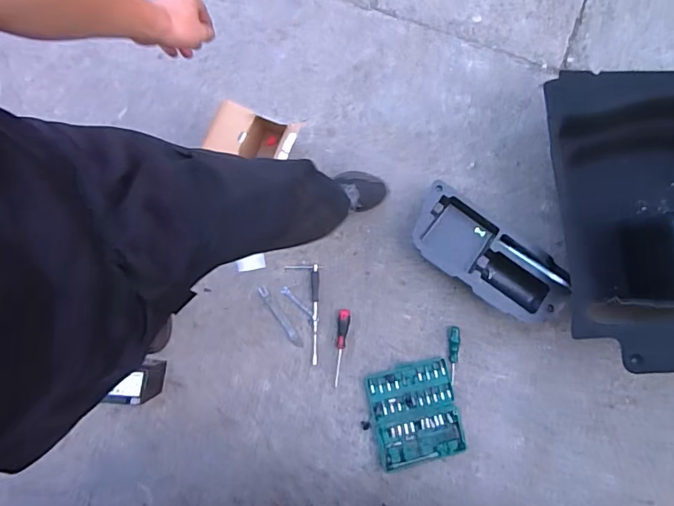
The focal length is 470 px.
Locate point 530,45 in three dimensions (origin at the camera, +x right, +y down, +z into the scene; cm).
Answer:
(61.0, -65.2, 135.2)

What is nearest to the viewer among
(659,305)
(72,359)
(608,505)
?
(72,359)

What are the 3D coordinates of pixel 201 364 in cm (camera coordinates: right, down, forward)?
(-35.4, 29.0, 138.0)

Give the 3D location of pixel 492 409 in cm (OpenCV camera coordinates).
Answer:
(43.4, 42.5, 130.8)

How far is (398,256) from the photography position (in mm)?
1362

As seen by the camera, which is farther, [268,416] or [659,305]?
[268,416]

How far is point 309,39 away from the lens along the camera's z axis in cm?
142.2

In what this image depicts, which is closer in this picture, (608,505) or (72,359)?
(72,359)

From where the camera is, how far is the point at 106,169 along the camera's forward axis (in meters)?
0.485

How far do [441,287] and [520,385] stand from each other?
0.345 meters

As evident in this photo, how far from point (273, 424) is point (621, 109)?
49.41 inches

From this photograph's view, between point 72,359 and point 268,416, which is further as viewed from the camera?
point 268,416

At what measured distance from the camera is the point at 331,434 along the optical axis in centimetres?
134.6

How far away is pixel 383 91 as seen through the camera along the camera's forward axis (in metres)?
1.395

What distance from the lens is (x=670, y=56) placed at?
1295 millimetres

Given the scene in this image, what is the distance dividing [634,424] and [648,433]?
45 millimetres

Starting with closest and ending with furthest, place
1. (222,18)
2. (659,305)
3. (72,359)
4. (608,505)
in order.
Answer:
(72,359) → (659,305) → (608,505) → (222,18)

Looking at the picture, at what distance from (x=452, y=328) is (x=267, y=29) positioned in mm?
1054

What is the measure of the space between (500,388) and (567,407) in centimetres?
19.2

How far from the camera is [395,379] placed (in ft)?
4.380

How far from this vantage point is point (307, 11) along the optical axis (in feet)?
4.676

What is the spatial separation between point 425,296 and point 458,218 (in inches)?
9.53

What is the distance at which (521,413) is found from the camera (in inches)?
51.22
